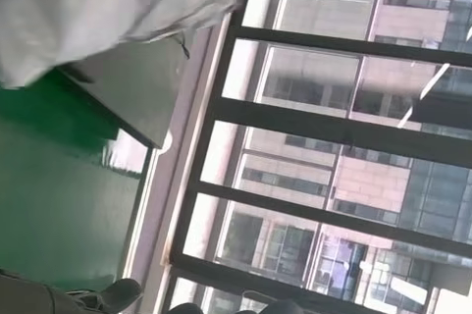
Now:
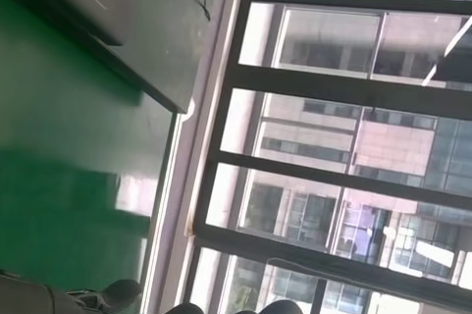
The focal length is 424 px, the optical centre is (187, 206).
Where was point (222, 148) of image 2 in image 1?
[202, 178]
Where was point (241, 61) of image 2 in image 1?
[225, 94]
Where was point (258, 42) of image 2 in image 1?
[242, 77]
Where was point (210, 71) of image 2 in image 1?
[193, 103]
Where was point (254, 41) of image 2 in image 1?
[238, 76]
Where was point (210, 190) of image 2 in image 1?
[188, 220]
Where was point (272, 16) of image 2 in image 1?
[256, 52]
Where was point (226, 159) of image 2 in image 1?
[205, 189]
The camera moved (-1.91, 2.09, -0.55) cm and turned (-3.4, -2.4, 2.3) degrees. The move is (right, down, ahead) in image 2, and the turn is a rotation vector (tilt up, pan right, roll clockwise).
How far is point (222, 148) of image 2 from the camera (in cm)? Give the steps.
Match in image 1: (202, 178)
Lens distortion: small
Corrected for the turn = (202, 178) rotated by (3.4, 2.4, -2.3) degrees = (218, 152)
Parallax in x = 218 - 222 = -4 px, too small to triangulate
Depth by eye: about 258.1 cm
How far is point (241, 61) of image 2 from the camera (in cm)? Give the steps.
Match in image 1: (225, 94)
Lens distortion: small
Corrected for the turn = (225, 94) rotated by (3.4, 2.4, -2.3) degrees = (239, 64)
Parallax in y = 64 - 61 = 3 px, too small to triangulate
Depth by eye: about 253.8 cm
